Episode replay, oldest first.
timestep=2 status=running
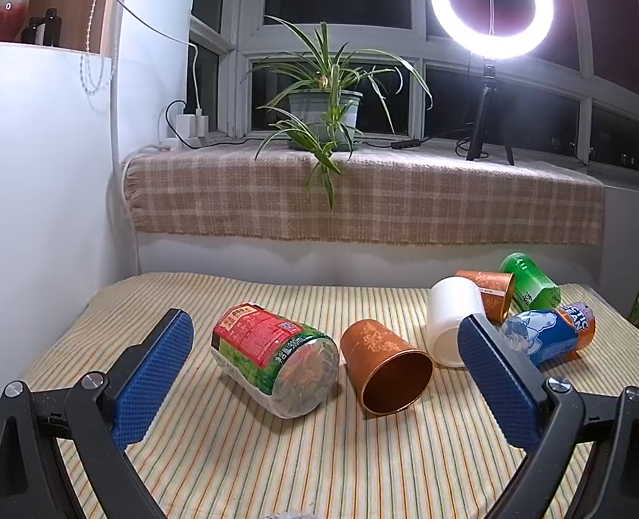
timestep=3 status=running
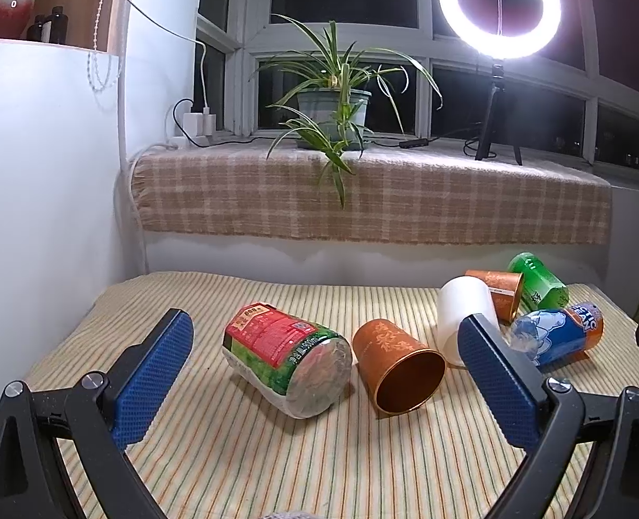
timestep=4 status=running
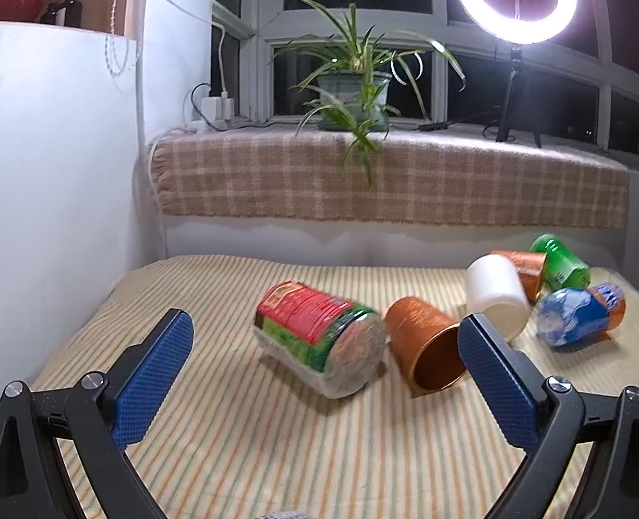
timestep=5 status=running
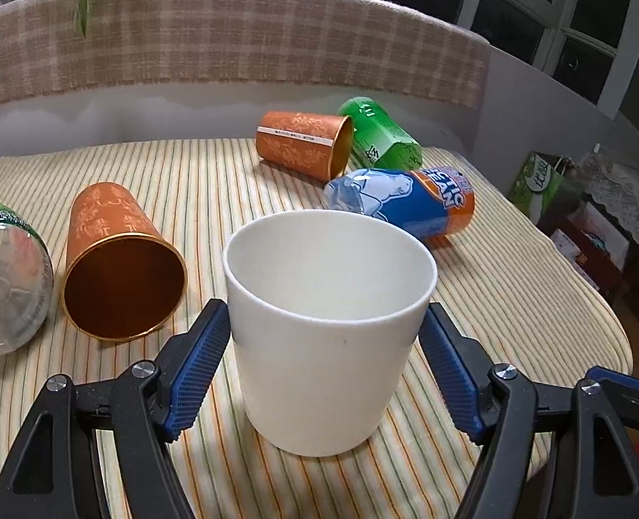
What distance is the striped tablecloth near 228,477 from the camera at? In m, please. 0.125 m
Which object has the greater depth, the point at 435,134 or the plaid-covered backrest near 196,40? the point at 435,134
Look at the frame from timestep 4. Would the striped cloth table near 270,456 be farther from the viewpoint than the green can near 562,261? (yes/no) no
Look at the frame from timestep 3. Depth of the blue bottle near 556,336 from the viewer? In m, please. 0.275 m
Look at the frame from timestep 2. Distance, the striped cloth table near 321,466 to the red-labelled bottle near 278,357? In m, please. 0.100 m
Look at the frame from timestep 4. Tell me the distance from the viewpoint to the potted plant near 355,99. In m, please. 0.416 m
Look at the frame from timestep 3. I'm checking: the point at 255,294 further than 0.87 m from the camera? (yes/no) no
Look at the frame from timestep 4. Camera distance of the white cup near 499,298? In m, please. 0.288 m
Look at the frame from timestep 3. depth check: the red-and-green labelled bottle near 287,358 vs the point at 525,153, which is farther the point at 525,153
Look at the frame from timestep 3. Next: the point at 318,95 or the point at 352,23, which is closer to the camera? the point at 318,95
